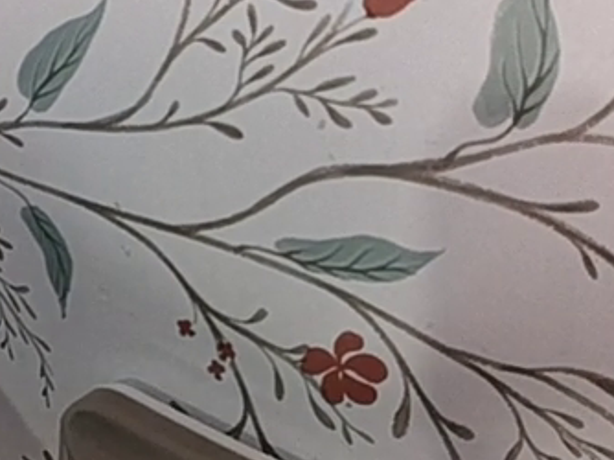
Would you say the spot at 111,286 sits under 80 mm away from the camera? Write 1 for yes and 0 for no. 0
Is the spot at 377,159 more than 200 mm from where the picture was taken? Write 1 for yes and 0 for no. 0
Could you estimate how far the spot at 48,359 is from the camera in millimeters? Roughly 142 mm.
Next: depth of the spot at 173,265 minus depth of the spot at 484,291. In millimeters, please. The spot at 173,265 is 21 mm farther back.
